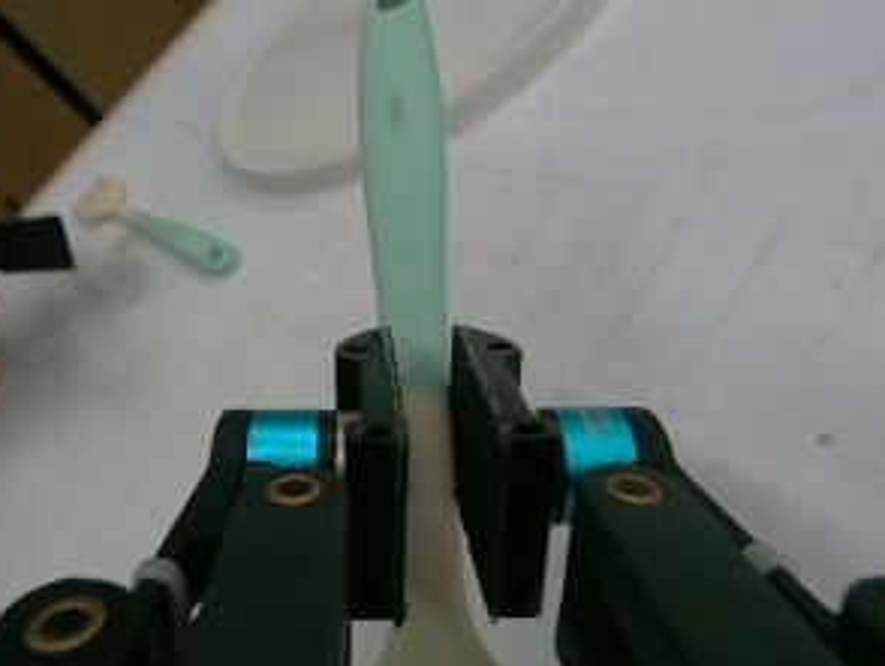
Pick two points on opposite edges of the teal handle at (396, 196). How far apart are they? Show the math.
Real size ≈ 1.5 cm
Edge pixels: (366, 197), (445, 196)
Size in the image = sqrt((445 - 366)^2 + (197 - 196)^2) = 79 px
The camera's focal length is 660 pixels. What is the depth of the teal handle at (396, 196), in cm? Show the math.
Depth = focal length * real size / size in the image = 660 * 1.5 / 79 = 12.5 cm
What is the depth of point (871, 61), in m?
0.156
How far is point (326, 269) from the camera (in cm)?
23.0
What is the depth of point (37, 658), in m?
0.048
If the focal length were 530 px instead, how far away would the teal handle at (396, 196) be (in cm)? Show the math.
Depth = focal length * real size / size in the image = 530 * 1.5 / 79 = 10.1 cm
